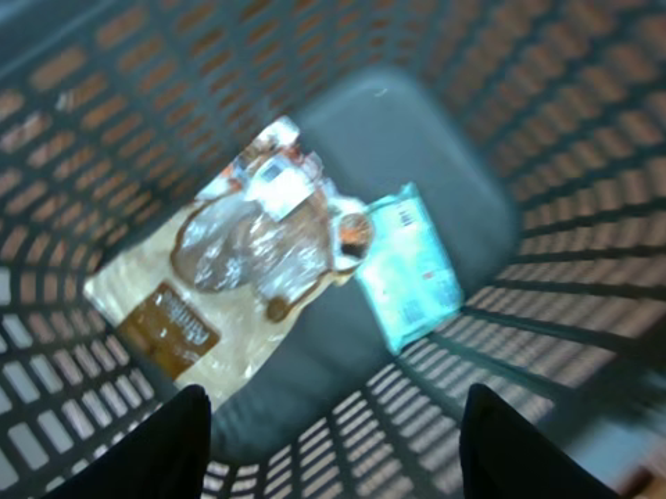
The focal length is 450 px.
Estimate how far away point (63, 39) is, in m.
0.216
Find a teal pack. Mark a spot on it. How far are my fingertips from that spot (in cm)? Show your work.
Where the fingertips would meet: at (324, 410), depth ≈ 9.5 cm
Teal pack: at (405, 276), depth ≈ 38.9 cm
Ahead = object depth - fingertip depth = 38.9 - 9.5 = 29.4 cm
Right of the fingertips ≈ 6.7 cm
Down from the fingertips ≈ -1.2 cm
Total distance = sqrt(ahead^2 + right^2 + down^2) = sqrt(29.4^2 + 6.7^2 + (-1.2)^2) = 30.2 cm
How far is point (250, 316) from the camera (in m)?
0.384
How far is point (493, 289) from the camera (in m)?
0.378
